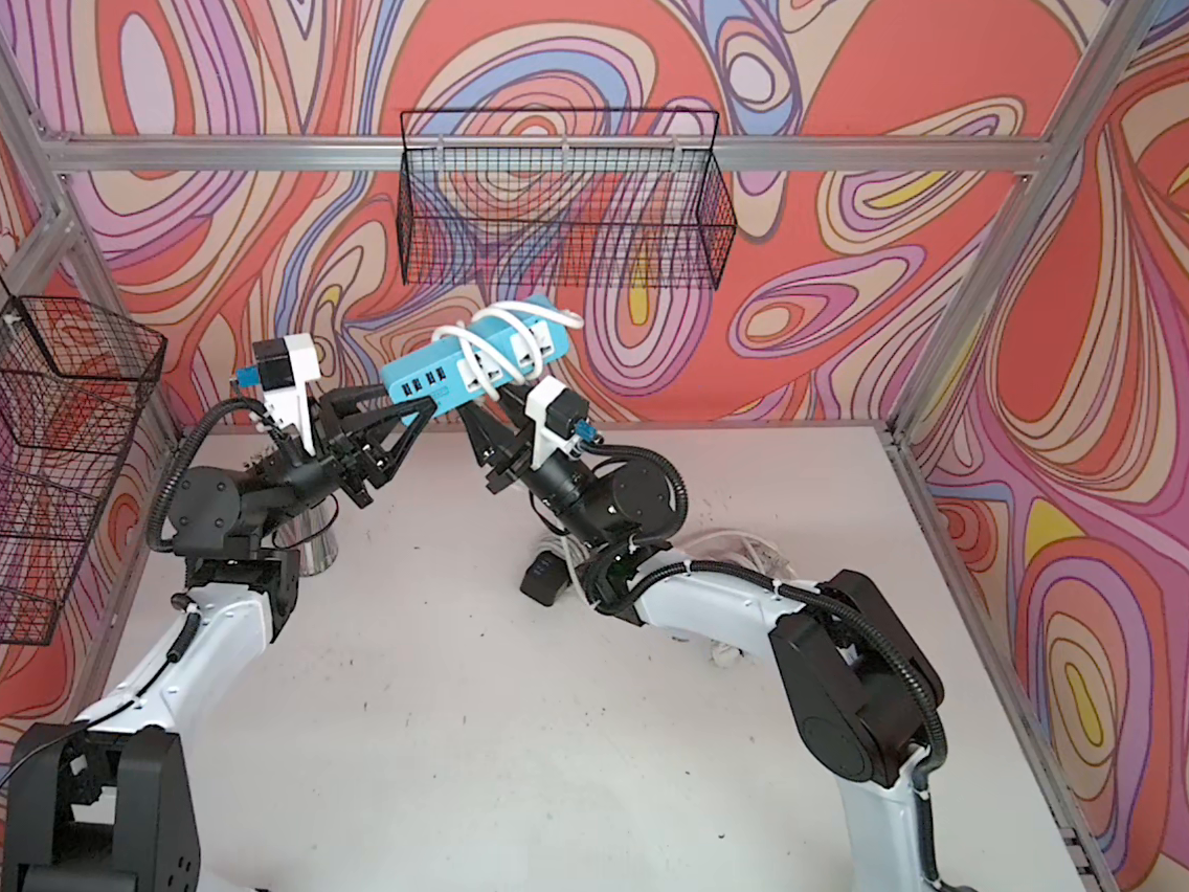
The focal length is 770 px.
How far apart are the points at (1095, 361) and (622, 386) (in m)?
0.592
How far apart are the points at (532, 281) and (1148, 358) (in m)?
0.713
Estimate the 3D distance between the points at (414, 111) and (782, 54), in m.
0.420
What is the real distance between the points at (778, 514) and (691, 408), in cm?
22.9
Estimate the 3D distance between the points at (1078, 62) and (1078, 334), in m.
0.296
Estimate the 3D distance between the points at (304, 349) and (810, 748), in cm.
48.8
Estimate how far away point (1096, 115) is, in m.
0.864
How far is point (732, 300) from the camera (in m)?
1.098
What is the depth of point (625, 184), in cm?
97.9
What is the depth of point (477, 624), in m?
1.001
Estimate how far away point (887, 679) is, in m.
0.551
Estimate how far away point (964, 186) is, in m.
0.969
